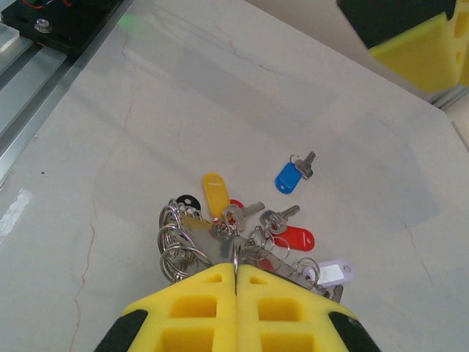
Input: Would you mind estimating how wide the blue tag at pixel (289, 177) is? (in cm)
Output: It's about 2.2 cm across.
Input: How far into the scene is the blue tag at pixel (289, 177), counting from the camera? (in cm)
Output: 31.0 cm.
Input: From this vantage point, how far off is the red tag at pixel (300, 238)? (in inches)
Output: It's 10.6 in away.
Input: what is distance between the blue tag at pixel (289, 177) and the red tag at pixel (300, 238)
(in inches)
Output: 2.8 in
